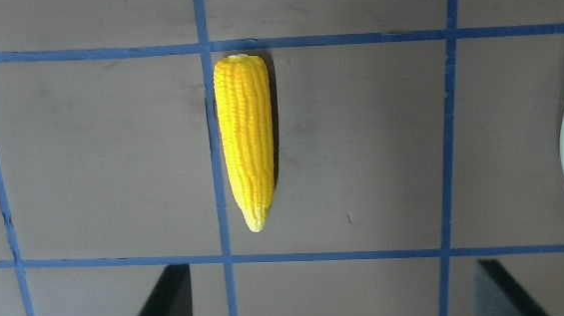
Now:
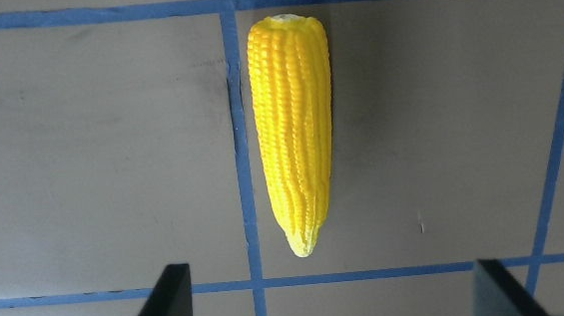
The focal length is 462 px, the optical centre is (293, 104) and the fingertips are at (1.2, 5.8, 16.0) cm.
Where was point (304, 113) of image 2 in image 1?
[248, 117]
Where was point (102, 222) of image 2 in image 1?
[116, 201]
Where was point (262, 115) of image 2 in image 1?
[221, 119]
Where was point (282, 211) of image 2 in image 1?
[237, 192]
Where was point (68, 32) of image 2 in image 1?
[103, 63]
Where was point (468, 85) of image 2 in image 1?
[374, 108]
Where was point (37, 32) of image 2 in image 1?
[83, 63]
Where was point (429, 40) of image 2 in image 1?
[343, 75]
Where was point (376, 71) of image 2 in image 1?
[307, 95]
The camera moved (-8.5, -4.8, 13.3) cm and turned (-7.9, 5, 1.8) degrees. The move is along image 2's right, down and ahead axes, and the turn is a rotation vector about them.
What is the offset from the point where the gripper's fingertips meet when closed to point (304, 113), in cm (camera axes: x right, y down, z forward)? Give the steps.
Match in image 1: (248, 117)
Lens distortion: small
Without the rotation = (248, 117) rotated by (7.9, -5, -1.8) degrees = (206, 55)
Shift in x = 206 − 304 = -98 px
Pixels from centre = 206 − 293 = -87 px
Depth = (focal length × move right − pixels from centre × move ahead) / shift = (462 × (-8.5) − (-87) × 13.3) / (-98) = (-3927 − (-1157.1)) / (-98) = -2769.9 / (-98) = 28.3 cm
Right of the camera = (x − centre x) × depth / focal length = (304 − 293) × 28.3 / 462 = 0.7 cm
Down from the camera = (y − centre y) × depth / focal length = (113 − 104) × 28.3 / 462 = 0.6 cm
Offset = (right, down, depth) − fingertips = (0.7, 0.6, 28.3) − (1.2, 5.8, 16.0) = (-0.5, -5.2, 12.3) cm
Between the fingers? no
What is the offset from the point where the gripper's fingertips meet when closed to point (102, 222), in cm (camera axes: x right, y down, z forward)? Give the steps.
Match in image 1: (116, 201)
Lens distortion: small
Without the rotation = (116, 201) rotated by (7.9, -5, -1.8) degrees = (74, 145)
Shift in y = 145 − 222 = -77 px
Pixels from centre = 145 − 104 = 41 px
Depth = (focal length × move down − pixels from centre × move ahead) / shift = (462 × (-4.8) − 41 × 13.3) / (-77) = (-2217.6 − 545.3) / (-77) = -2762.9 / (-77) = 35.9 cm
Right of the camera = (x − centre x) × depth / focal length = (102 − 293) × 35.9 / 462 = -14.8 cm
Down from the camera = (y − centre y) × depth / focal length = (222 − 104) × 35.9 / 462 = 9.2 cm
Offset = (right, down, depth) − fingertips = (-14.8, 9.2, 35.9) − (1.2, 5.8, 16.0) = (-16.0, 3.4, 19.9) cm
Between the fingers? no
